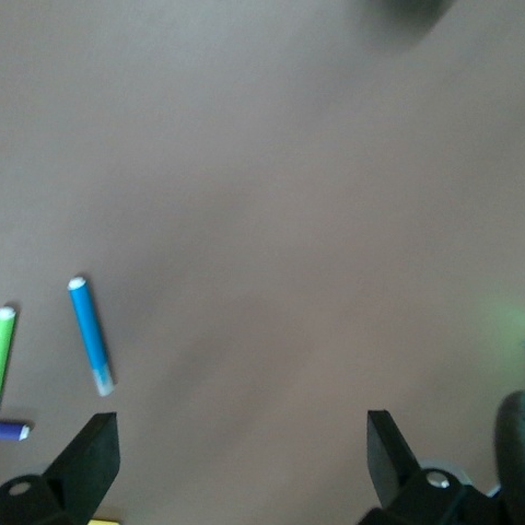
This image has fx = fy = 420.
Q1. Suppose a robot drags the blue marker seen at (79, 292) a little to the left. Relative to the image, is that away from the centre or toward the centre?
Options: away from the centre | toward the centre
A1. away from the centre

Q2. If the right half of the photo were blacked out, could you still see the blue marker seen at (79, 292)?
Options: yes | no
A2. yes

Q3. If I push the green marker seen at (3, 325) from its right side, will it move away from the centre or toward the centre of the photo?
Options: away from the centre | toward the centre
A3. away from the centre

